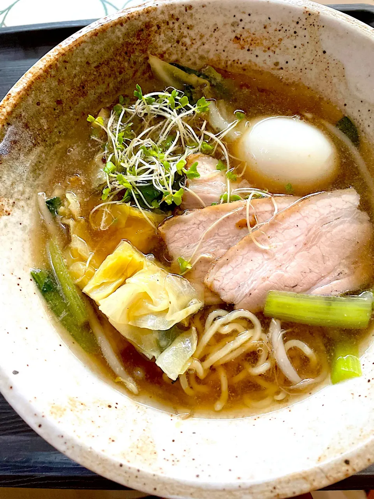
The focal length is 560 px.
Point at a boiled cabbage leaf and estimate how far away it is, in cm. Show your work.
Pixel: (151, 300)
Endpoints: (99, 307), (196, 294)
Size in the image = √((196 - 99)² + (307 - 294)²) = 98 px
Physical size ≈ 4.7 cm
Depth = focal length × physical size / size in the image = 560 × 4.7 / 98 = 26.9 cm
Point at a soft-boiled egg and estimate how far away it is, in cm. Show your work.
Pixel: (288, 154)
Endpoints: (237, 141), (337, 168)
Size in the image = √((337 - 237)² + (168 - 141)²) = 104 px
Physical size ≈ 5.7 cm
Depth = focal length × physical size / size in the image = 560 × 5.7 / 104 = 30.7 cm
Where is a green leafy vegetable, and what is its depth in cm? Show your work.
Pixel: (67, 284)
Endpoints: (50, 241), (83, 322)
Size in the image = √((83 - 50)² + (322 - 241)²) = 87 px
Physical size ≈ 4.4 cm
Depth = focal length × physical size / size in the image = 560 × 4.4 / 87 = 28.3 cm
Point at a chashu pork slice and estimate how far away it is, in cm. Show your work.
Pixel: (213, 234)
Endpoints: (173, 259), (293, 196)
Size in the image = √((293 - 173)² + (259 - 196)²) = 136 px
Physical size ≈ 7.1 cm
Depth = focal length × physical size / size in the image = 560 × 7.1 / 136 = 29.2 cm
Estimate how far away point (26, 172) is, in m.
0.278
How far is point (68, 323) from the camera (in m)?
0.271
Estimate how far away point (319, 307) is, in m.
0.270
